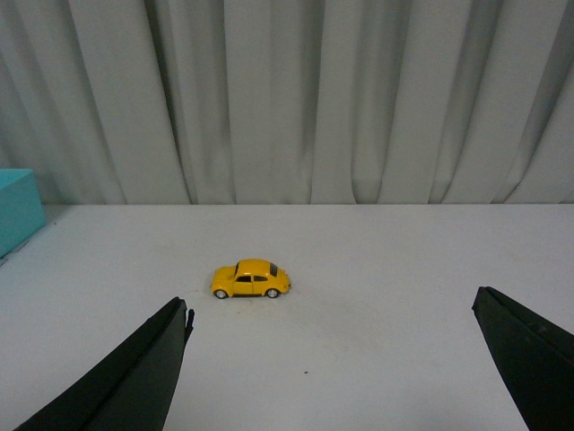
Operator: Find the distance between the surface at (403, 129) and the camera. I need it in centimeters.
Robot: About 58.6 cm from the camera.
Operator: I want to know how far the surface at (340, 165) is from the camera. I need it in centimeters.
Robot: Estimated at 62.0 cm.
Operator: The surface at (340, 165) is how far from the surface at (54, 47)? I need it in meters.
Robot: About 0.476 m, straight-line.
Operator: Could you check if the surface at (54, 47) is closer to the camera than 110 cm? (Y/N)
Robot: Y.
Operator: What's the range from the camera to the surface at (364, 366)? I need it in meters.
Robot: Maybe 0.388 m.
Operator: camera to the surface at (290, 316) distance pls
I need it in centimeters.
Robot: I'd say 45.1 cm.
